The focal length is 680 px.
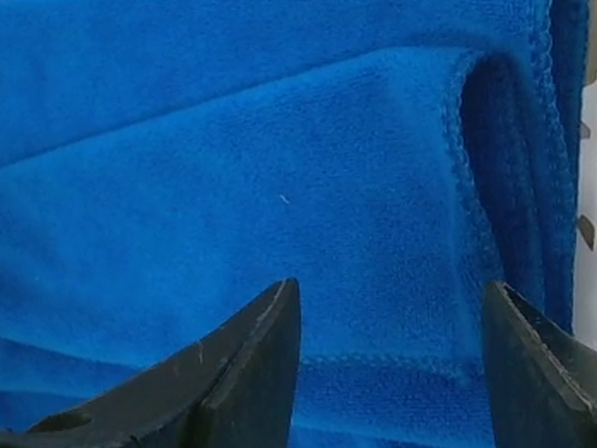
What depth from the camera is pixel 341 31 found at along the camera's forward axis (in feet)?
0.608

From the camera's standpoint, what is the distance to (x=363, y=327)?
0.191 metres

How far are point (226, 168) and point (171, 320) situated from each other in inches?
2.34

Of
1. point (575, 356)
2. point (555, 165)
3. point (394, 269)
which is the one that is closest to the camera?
point (575, 356)

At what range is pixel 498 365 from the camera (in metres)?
0.128

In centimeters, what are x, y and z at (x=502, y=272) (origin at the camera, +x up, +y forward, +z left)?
(-1.2, 16.4, -5.1)

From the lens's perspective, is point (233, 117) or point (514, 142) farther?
point (233, 117)

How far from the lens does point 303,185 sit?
197mm

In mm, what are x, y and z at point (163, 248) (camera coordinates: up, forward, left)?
(-8, 236, 45)

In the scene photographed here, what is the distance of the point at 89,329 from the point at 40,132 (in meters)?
0.078

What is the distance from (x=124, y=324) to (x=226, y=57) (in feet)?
0.333

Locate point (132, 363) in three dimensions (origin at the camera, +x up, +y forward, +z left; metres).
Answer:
(-0.049, 0.247, 0.057)

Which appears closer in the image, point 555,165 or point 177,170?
point 555,165

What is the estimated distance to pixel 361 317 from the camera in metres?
0.191

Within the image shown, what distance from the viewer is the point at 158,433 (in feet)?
0.230

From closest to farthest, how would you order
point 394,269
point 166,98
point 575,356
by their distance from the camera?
point 575,356 < point 394,269 < point 166,98

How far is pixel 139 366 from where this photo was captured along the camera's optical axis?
245mm

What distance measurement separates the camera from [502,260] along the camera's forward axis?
0.166m

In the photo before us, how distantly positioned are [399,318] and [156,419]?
0.115m

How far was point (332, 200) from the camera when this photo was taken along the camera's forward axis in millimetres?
192

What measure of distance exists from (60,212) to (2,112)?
5.5cm

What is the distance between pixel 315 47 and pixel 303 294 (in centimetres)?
7.2
